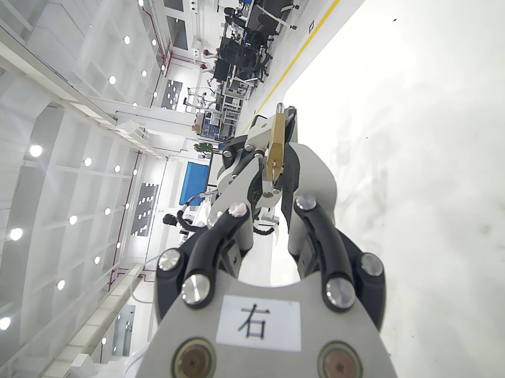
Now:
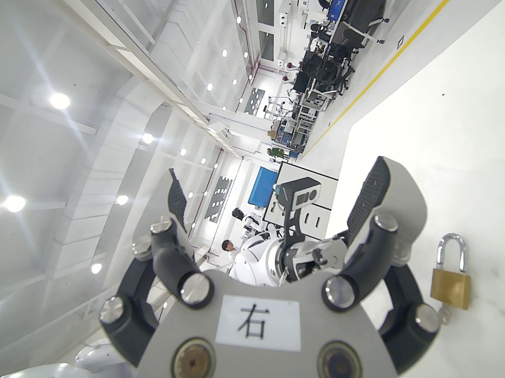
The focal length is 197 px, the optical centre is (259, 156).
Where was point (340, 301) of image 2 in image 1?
on the gripper
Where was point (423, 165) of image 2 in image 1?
[385, 107]
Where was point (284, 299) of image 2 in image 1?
on the gripper
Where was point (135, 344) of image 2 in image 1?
on the gripper
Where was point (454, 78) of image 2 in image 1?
[403, 6]
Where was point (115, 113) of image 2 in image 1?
out of view
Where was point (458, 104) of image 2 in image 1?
[415, 30]
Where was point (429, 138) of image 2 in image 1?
[384, 77]
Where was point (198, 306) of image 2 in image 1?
on the gripper
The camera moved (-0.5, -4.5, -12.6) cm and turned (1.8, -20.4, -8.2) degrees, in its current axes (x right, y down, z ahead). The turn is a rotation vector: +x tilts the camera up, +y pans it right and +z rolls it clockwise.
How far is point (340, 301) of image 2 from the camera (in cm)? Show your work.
Match in image 1: it moves with the camera, so can't triangulate
Depth ≈ 6.3 cm
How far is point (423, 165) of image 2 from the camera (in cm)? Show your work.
Match in image 1: (385, 107)
Lens distortion: too large to triangulate
Depth ≈ 32.5 cm
